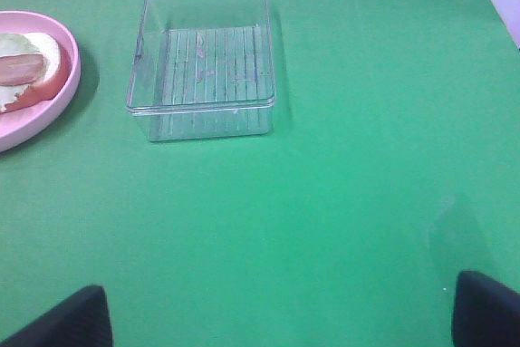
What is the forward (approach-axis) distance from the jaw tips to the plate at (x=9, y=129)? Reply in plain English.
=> It's 33.5 centimetres.
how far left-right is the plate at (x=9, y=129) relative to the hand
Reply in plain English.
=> About 24.7 centimetres left.
